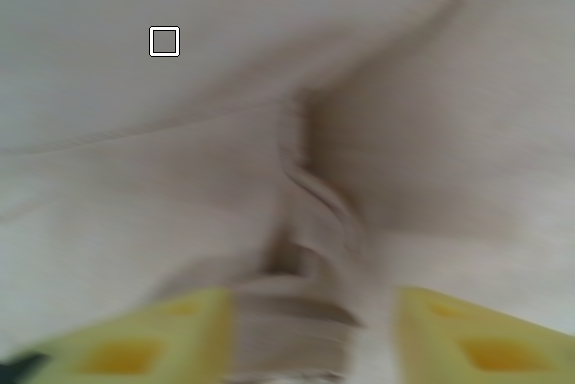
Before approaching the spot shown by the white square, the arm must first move 3.7 cm left and 4.7 cm up.
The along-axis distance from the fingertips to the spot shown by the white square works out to 4.2 cm.
